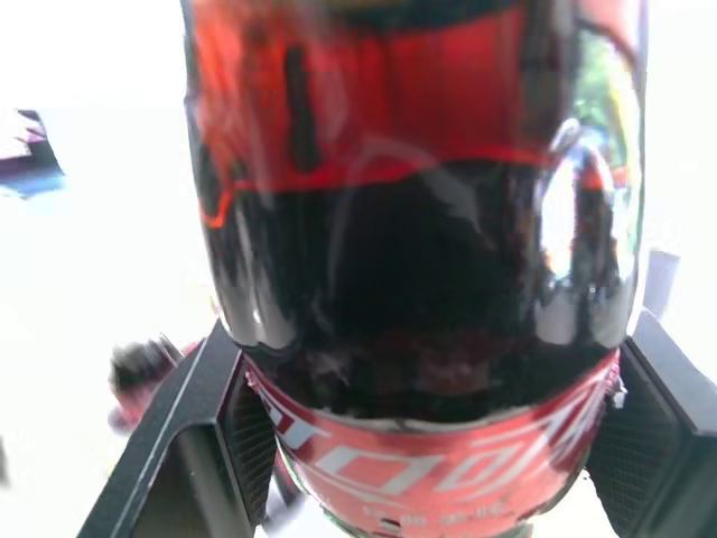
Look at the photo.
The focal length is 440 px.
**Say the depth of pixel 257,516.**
In this image, the depth of pixel 257,516 is roughly 7.2 cm.

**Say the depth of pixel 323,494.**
In this image, the depth of pixel 323,494 is roughly 6.6 cm.

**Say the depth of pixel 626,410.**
In this image, the depth of pixel 626,410 is roughly 6.4 cm.

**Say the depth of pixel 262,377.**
In this image, the depth of pixel 262,377 is roughly 6.0 cm.

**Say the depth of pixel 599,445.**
In this image, the depth of pixel 599,445 is roughly 6.8 cm.

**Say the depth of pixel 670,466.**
In this image, the depth of pixel 670,466 is roughly 5.8 cm.

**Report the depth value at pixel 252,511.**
Pixel 252,511 has a depth from the camera of 7.0 cm.

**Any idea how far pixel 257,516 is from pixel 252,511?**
The distance from pixel 257,516 to pixel 252,511 is 0.3 cm.

